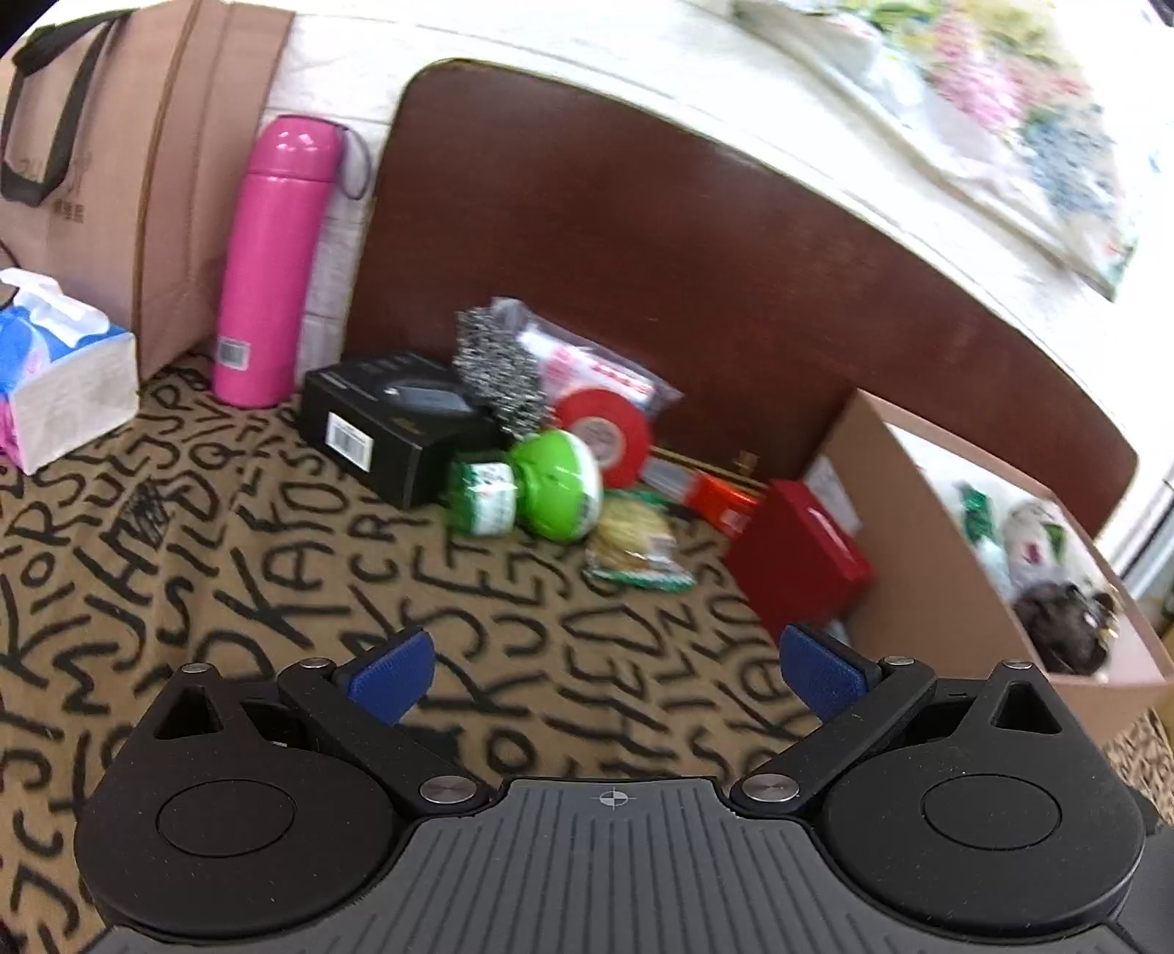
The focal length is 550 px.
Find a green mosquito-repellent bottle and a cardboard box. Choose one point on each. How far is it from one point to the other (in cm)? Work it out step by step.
Green mosquito-repellent bottle: at (548, 485), depth ≈ 28.7 cm
Cardboard box: at (931, 604), depth ≈ 25.6 cm
Difference in the image plane ≈ 21.6 cm
Depth difference = 28.7 − 25.6 = 3.1 cm
Distance = √(difference in the image plane² + depth difference²) = √(21.6² + 3.1²) = 21.8 cm
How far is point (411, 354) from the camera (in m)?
0.35
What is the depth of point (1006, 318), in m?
0.39
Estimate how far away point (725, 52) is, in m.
0.27
